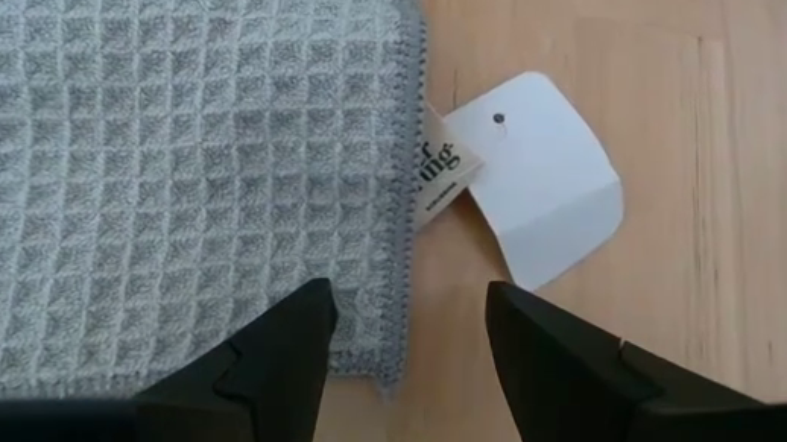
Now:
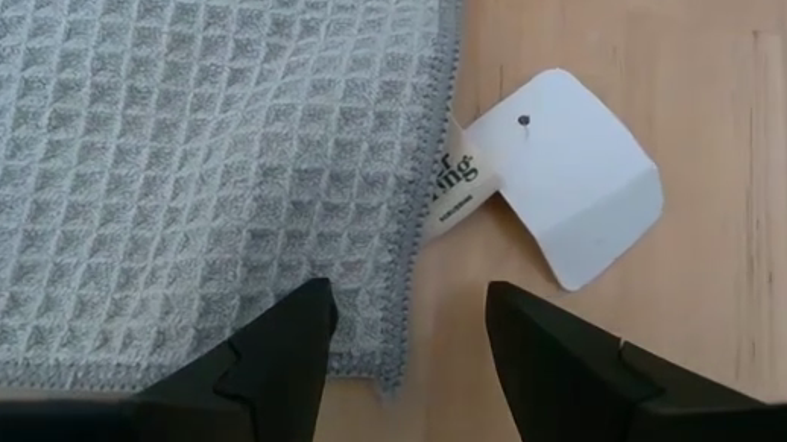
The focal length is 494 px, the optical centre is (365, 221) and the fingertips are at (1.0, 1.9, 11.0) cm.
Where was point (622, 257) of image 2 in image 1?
[578, 261]
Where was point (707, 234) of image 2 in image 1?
[658, 235]
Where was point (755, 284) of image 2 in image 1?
[702, 281]
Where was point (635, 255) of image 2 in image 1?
[596, 259]
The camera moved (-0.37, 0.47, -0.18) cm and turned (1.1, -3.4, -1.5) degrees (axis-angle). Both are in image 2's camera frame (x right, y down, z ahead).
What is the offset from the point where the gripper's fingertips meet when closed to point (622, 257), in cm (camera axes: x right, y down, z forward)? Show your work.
Same point in image 1: (578, 261)
Lens distortion: small
With the camera's turn undone = (578, 261) rotated by (-1.1, 3.4, 1.5) degrees = (613, 278)
Parallax in y = 278 - 257 = 21 px
Pixels from centre = 278 - 221 = 57 px
Depth = (focal length · move down - pixels from centre · move ahead) / parallax = (494 · 0.47 - 57 · (-0.18)) / 21 = (232.18 - (-10.26)) / 21 = 242.44 / 21 = 11.5 cm
Right of the camera = (x - centre x) · depth / focal length = (622 - 365) · 11.5 / 494 = 6.0 cm
Down from the camera = (y - centre y) · depth / focal length = (257 - 221) · 11.5 / 494 = 0.8 cm
From the fingertips = (right, down, depth) - fingertips = (6.0, 0.8, 11.5) - (1.0, 1.9, 11.0) = (5.0, -1.1, 0.5) cm
Would closing now pinch that exact spot? no
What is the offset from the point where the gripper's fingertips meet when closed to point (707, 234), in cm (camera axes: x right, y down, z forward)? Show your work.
Same point in image 1: (658, 235)
Lens distortion: small
With the camera's turn undone = (658, 235) rotated by (-1.1, 3.4, 1.5) degrees = (699, 254)
Parallax in y = 254 - 234 = 20 px
Pixels from centre = 254 - 221 = 33 px
Depth = (focal length · move down - pixels from centre · move ahead) / parallax = (494 · 0.47 - 33 · (-0.18)) / 20 = (232.18 - (-5.94)) / 20 = 238.12 / 20 = 11.9 cm
Right of the camera = (x - centre x) · depth / focal length = (707 - 365) · 11.9 / 494 = 8.2 cm
Down from the camera = (y - centre y) · depth / focal length = (234 - 221) · 11.9 / 494 = 0.3 cm
From the fingertips = (right, down, depth) - fingertips = (8.2, 0.3, 11.9) - (1.0, 1.9, 11.0) = (7.2, -1.6, 0.9) cm
Would closing now pinch that exact spot? no
